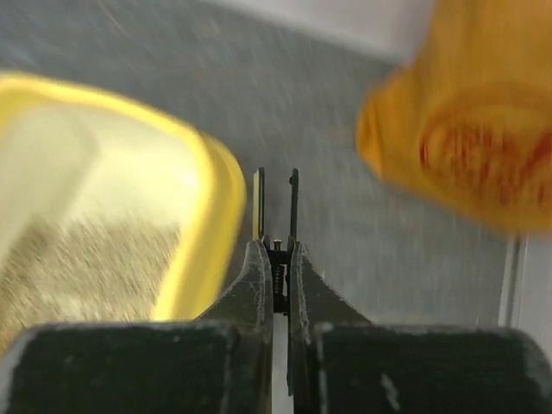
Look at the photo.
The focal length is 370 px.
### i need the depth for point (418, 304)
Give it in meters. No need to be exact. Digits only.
0.46

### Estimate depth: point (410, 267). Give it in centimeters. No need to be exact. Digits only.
47

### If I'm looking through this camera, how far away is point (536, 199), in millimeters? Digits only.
388

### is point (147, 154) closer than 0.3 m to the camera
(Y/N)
N.

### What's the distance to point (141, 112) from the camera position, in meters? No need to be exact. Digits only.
0.35

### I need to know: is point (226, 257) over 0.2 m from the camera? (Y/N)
Y.

